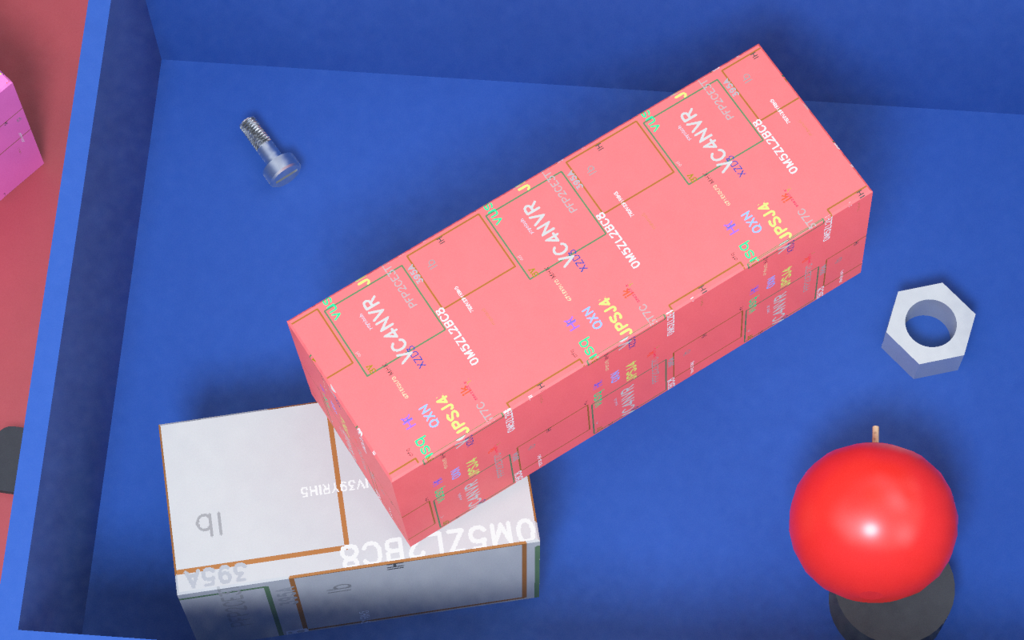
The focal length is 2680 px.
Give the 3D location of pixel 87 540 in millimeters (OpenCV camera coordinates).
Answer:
(-165, 86, 1043)

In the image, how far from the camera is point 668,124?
962 millimetres

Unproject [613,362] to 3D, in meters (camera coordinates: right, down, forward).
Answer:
(0.036, 0.015, 0.940)

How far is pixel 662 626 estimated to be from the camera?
1045 mm

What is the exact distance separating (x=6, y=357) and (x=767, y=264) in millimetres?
331

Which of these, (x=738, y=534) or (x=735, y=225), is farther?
(x=738, y=534)

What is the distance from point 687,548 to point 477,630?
8.9 cm

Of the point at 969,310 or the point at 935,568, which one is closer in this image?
the point at 935,568

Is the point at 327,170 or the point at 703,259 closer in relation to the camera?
the point at 703,259

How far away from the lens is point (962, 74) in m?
1.098

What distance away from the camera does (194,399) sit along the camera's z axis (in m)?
1.081

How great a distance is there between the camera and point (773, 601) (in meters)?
1.048

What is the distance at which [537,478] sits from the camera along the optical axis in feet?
3.503

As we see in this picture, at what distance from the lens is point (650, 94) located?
1132 millimetres

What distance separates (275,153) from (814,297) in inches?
9.59

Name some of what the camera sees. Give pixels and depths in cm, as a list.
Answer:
- nut (939, 309): 108.4 cm
- bolt (270, 154): 110.9 cm

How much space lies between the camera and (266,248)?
1106 millimetres

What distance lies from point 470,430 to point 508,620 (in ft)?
0.490
